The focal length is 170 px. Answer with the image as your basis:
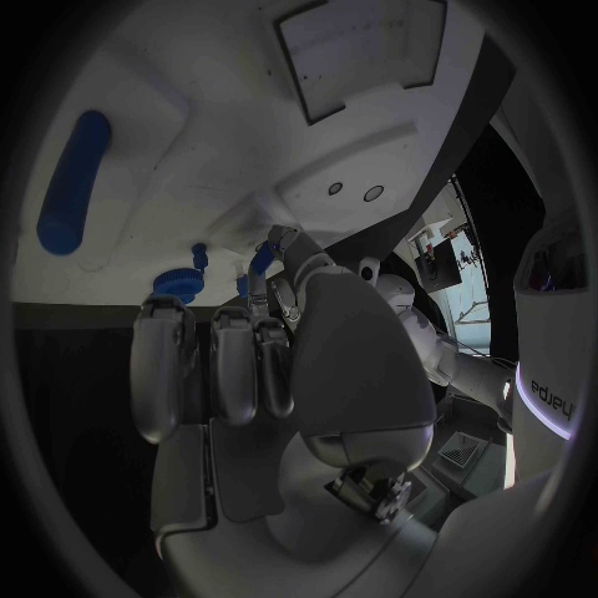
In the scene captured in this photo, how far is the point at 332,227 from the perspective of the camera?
0.19m

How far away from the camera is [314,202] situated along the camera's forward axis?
0.444 feet

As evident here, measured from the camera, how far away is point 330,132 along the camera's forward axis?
0.08 m

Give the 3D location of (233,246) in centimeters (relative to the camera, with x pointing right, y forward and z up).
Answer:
(-6.1, 16.2, 4.2)

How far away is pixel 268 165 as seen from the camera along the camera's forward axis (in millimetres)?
92

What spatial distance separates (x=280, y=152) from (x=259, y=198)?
36 millimetres

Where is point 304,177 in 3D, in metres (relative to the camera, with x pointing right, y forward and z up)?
(0.007, 0.107, 0.068)

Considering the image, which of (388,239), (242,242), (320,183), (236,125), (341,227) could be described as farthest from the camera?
(388,239)

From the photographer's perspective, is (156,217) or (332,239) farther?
(332,239)

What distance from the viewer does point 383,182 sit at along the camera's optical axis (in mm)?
129

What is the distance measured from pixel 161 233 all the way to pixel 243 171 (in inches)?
2.82

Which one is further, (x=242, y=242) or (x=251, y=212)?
(x=242, y=242)

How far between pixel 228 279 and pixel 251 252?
75 millimetres

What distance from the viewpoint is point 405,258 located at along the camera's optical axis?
52.87 inches

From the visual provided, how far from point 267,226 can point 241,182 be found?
5.7 cm

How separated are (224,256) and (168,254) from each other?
0.06 metres

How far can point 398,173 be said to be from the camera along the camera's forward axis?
12.1cm

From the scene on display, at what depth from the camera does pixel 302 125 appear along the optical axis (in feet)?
0.24

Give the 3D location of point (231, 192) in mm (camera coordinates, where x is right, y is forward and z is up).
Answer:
(-42, 100, 57)

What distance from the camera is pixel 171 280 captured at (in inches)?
5.81

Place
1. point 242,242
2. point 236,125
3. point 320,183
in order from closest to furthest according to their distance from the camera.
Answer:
point 236,125
point 320,183
point 242,242

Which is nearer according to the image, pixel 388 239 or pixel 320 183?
pixel 320 183

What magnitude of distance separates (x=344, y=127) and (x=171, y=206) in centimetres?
11.5
